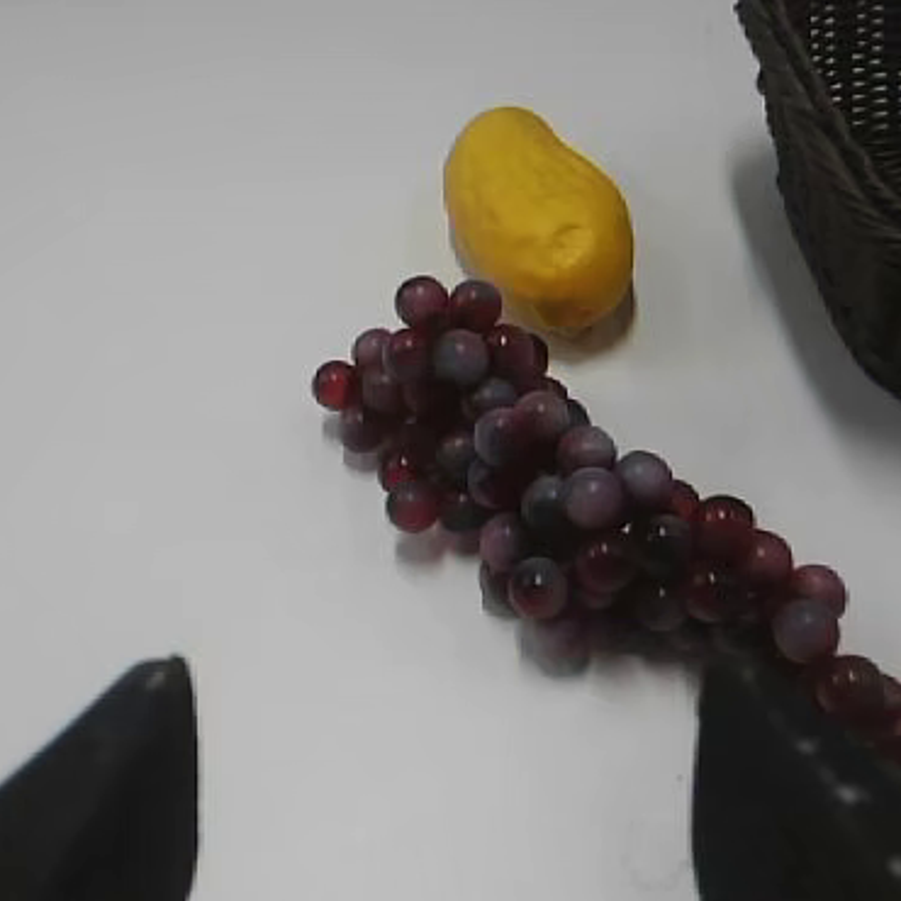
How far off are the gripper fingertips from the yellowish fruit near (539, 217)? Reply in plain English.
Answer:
The separation between the fingertips and the yellowish fruit near (539, 217) measures 35.2cm.
